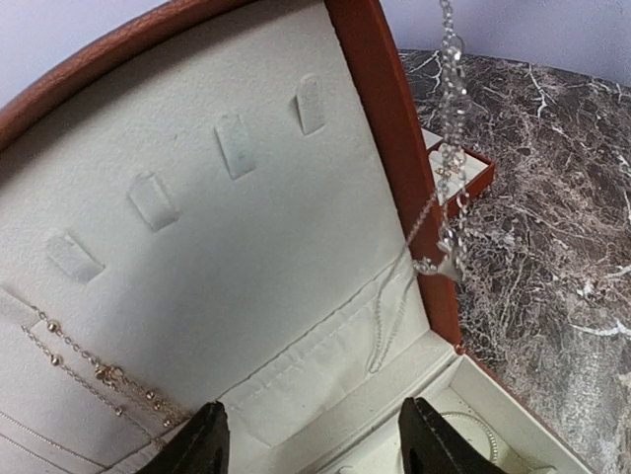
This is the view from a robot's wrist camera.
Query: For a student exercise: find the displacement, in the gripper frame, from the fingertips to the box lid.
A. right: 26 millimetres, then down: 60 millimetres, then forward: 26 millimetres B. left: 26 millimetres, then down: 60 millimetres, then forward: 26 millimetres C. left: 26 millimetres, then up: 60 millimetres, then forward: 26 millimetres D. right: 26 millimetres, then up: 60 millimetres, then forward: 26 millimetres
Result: C. left: 26 millimetres, then up: 60 millimetres, then forward: 26 millimetres
